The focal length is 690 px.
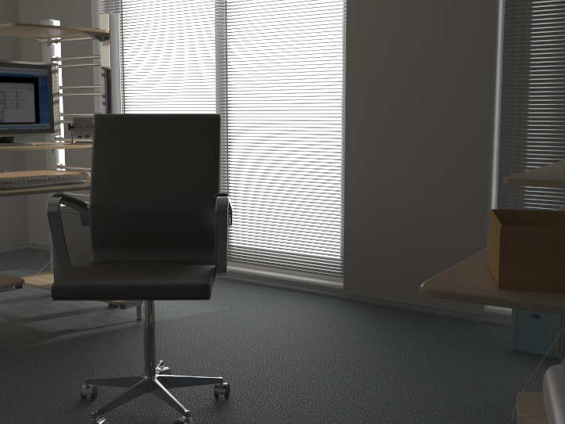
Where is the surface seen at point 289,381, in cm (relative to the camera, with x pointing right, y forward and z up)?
(3, 275, -67)

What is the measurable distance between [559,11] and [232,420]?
2363 millimetres

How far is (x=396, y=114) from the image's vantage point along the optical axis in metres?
3.67

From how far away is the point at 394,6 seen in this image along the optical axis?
3601 millimetres

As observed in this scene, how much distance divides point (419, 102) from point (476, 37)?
43cm

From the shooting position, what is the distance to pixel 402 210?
3.72 m

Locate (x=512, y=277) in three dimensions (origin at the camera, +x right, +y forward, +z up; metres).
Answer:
(0.42, 1.27, -0.12)

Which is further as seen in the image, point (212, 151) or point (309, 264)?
point (309, 264)

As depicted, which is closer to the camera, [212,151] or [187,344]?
[212,151]

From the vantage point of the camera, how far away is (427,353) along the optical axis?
10.1ft

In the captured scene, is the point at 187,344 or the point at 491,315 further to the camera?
the point at 491,315

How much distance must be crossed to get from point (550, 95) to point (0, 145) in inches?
105

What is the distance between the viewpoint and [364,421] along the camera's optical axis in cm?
240

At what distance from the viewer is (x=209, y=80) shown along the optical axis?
4539 mm

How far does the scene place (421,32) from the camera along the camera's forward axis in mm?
3537

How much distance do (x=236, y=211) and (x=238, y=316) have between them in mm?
961

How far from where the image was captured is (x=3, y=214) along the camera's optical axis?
5249 millimetres

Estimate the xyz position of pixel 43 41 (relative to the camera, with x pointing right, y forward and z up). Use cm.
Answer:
(-132, 377, 93)

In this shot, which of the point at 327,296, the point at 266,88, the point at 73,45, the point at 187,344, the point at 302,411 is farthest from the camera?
the point at 73,45

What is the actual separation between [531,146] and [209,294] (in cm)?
200

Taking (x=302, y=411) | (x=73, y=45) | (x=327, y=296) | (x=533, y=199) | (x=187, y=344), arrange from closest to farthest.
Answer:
(x=302, y=411) → (x=187, y=344) → (x=533, y=199) → (x=327, y=296) → (x=73, y=45)

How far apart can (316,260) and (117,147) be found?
1803 millimetres

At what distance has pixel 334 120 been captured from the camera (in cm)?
395
